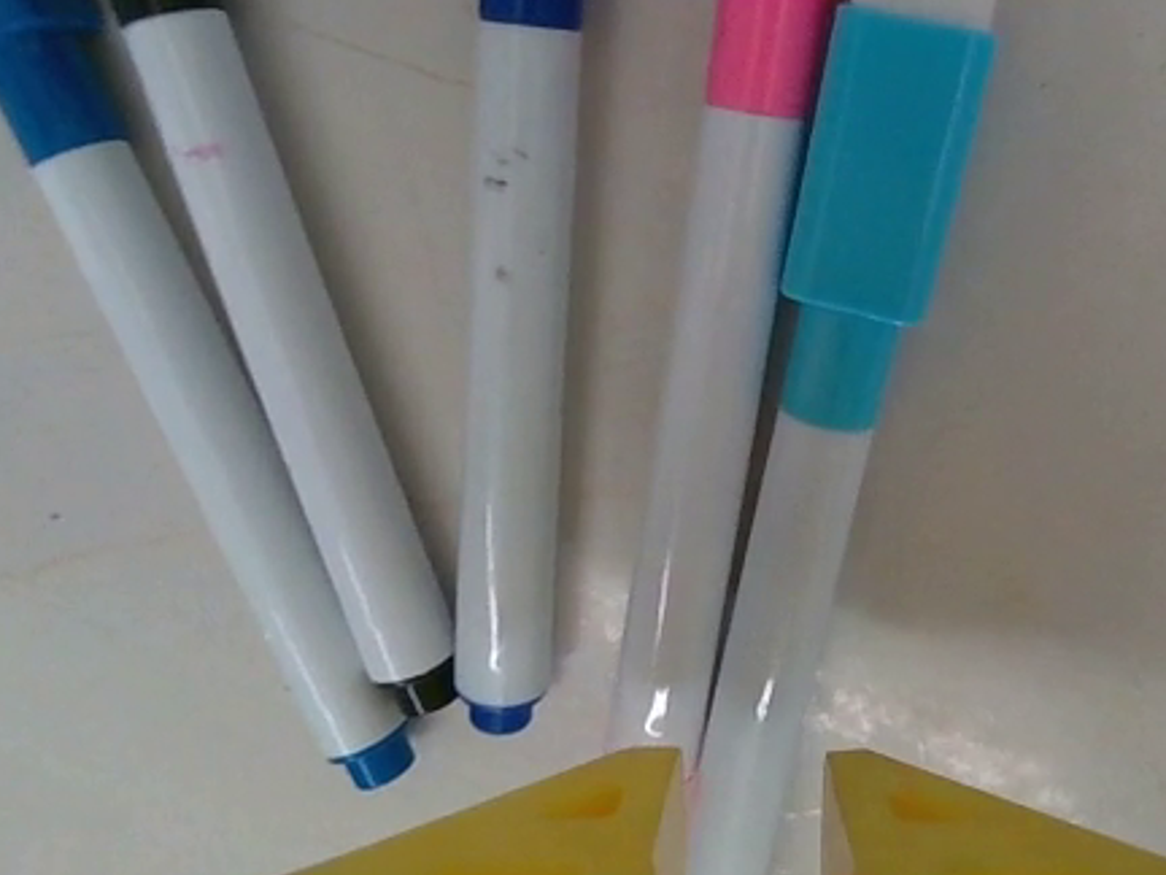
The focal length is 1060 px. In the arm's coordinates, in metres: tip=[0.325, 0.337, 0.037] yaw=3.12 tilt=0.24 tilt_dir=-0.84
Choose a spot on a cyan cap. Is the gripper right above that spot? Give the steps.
Cyan cap: at (886, 163)
Spot straight below the gripper: (775, 719)
Error right in the picture ≈ 0.009 m
Error up in the picture ≈ 0.054 m
Picture right, in the arm's axes = (cos(yaw), sin(yaw)) = (cos(3.12), sin(3.12)) = (-1.000, 0.022)
Picture up, in the arm's axes = (-sin(yaw), cos(yaw)) = (-0.022, -1.000)
Move = error right × picture right + error up × picture up = 0.009 × (-1.000, 0.022) + 0.054 × (-0.022, -1.000) = (-0.010, -0.054) m
Target = tip + move = (0.325, 0.337) + (-0.010, -0.054) = (0.315, 0.283) m
Distance to move = √((-0.010)² + (-0.054)²) = 0.055 m
Lined up (within 0.02 m)? 0.055 ≥ 0.02, so no
